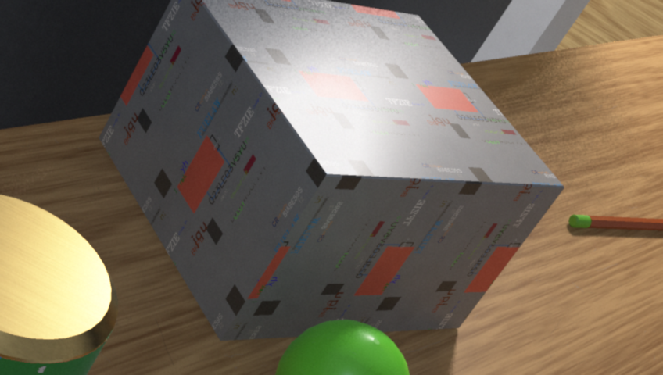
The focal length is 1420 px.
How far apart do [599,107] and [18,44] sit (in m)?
0.427

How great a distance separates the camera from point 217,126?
2.037ft

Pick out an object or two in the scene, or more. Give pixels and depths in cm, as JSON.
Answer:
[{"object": "box", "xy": [322, 167], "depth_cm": 57.1}]

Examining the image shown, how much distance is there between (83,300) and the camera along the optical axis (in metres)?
0.396

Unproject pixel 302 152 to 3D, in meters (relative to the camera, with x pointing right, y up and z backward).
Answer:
(-0.012, 0.014, -0.579)

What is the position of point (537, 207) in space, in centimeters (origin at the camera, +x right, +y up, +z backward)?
(9.8, -0.9, -67.3)

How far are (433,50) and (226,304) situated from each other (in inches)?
7.42

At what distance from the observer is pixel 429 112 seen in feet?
2.170

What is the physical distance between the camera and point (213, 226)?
0.621 metres

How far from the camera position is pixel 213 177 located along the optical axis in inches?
24.49

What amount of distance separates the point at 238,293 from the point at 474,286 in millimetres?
142

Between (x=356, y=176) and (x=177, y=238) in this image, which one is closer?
(x=356, y=176)

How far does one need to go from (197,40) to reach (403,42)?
0.122 metres

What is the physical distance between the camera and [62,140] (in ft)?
2.211

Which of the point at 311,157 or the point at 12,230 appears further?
the point at 311,157

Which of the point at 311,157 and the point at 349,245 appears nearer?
the point at 311,157

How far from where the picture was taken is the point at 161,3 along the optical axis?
0.993 meters

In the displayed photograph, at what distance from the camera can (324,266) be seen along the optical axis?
0.615 m
